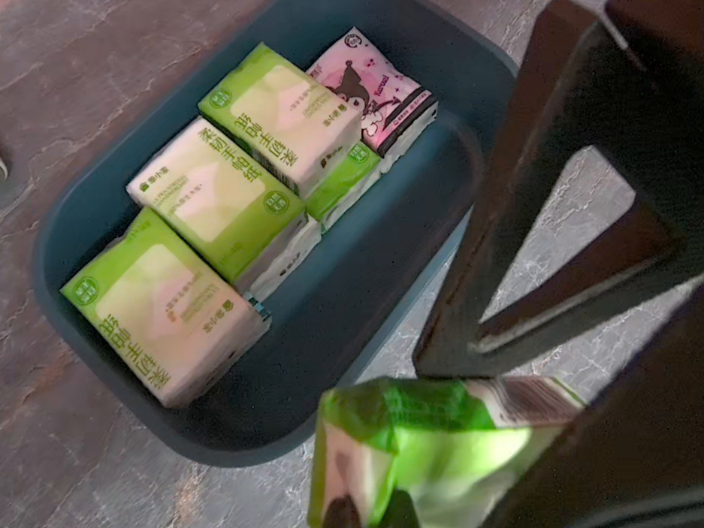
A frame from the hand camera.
Is pixel column 573, row 453 nearer the camera than pixel column 447, row 53, or is it the reverse?
pixel column 573, row 453

For pixel column 510, row 204 and pixel column 37, row 309, whose distance to the camera is larger?
pixel column 37, row 309

What distance is pixel column 2, row 269 from the camera at? (Unit: cm) Just the number.
30.7

